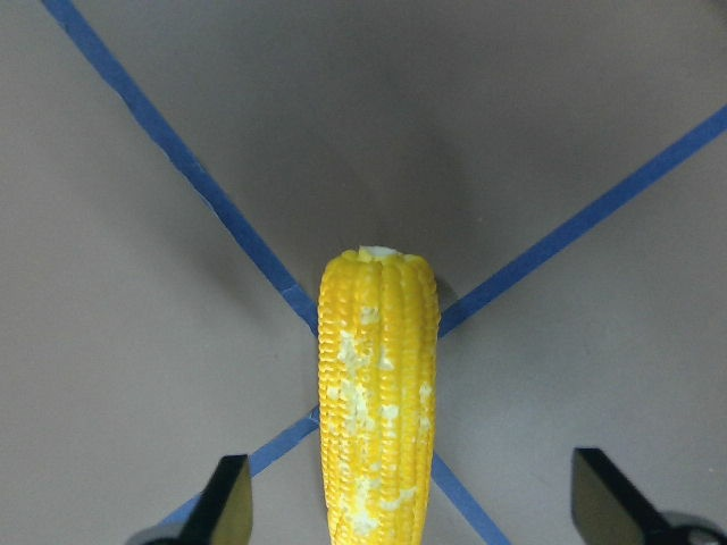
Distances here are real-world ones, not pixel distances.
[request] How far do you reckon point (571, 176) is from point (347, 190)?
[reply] ~10.2 centimetres
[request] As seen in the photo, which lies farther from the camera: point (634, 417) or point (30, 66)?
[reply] Point (634, 417)
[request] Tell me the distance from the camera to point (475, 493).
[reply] ~26.6 centimetres
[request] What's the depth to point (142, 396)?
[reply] ~25.4 centimetres
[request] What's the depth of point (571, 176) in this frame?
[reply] ~23.9 centimetres
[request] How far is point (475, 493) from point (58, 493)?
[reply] ~20.9 centimetres
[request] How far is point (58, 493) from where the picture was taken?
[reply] ~26.2 centimetres
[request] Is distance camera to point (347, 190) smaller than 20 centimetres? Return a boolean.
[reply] False
